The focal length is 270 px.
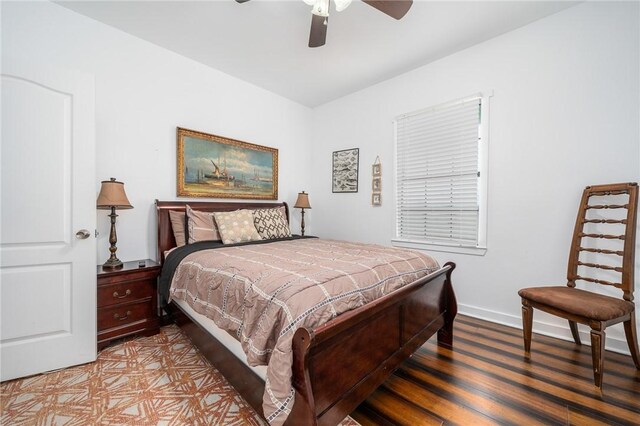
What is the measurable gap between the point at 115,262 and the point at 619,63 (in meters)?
4.55

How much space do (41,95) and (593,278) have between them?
14.8 feet

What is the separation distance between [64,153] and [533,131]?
399cm

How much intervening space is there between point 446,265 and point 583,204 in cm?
122

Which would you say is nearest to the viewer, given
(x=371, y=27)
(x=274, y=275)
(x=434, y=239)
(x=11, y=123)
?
(x=274, y=275)

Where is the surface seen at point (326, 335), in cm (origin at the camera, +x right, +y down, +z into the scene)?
(3, 52, 116)

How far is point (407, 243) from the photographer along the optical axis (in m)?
3.49

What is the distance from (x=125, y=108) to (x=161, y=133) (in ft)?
1.24

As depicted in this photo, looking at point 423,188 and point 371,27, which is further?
point 423,188

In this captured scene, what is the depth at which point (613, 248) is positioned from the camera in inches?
88.2

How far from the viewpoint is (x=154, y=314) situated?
2.54 meters

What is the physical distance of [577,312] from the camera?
180 centimetres

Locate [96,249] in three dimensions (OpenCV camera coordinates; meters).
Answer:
(-1.94, 0.32, 2.37)

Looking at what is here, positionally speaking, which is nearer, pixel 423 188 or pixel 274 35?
pixel 274 35

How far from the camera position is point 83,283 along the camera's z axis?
2.09 m

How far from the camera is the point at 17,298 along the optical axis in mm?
1869

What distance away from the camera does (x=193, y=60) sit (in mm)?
3244

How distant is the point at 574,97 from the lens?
2379 mm

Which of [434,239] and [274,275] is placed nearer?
[274,275]

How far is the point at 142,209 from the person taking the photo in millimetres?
2885

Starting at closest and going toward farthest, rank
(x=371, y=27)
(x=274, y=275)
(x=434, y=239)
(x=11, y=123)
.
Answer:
1. (x=274, y=275)
2. (x=11, y=123)
3. (x=371, y=27)
4. (x=434, y=239)

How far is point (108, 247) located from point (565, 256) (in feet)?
14.0

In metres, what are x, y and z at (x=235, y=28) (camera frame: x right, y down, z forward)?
(-0.83, -1.81, 2.67)
